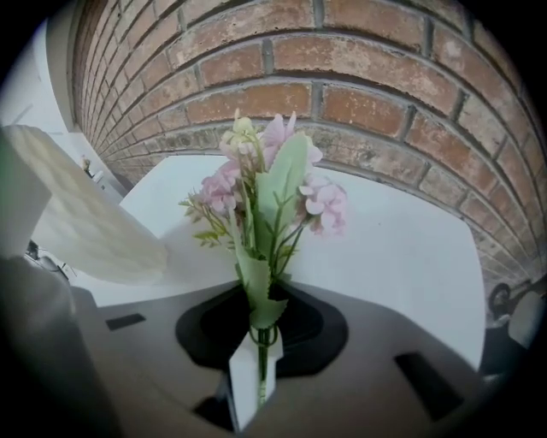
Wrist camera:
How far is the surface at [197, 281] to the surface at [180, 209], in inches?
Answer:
4.7
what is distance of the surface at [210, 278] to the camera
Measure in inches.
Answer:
4.7
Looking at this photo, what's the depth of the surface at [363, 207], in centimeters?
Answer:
14.8
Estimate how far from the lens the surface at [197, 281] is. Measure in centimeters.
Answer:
11.9
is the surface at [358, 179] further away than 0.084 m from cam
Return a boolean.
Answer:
True
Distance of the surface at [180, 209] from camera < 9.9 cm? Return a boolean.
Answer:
False
